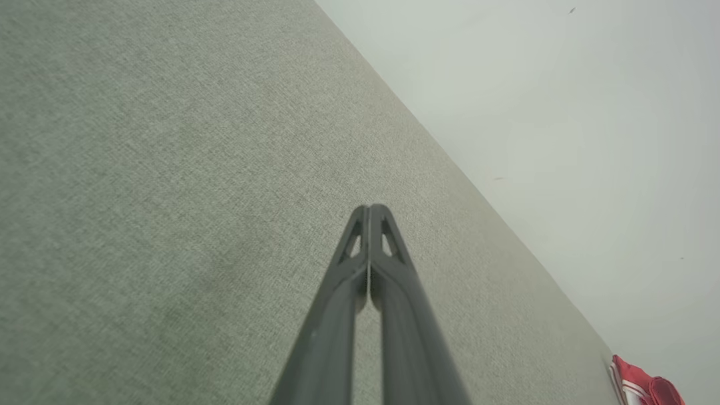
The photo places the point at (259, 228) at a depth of 0.171 meters.
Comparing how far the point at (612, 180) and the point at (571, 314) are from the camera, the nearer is the point at (571, 314).
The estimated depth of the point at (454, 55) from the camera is 0.544 meters.
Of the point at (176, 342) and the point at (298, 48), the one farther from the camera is the point at (298, 48).
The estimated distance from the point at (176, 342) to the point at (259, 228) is 0.065 meters.
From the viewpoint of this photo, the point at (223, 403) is 0.127 meters away.
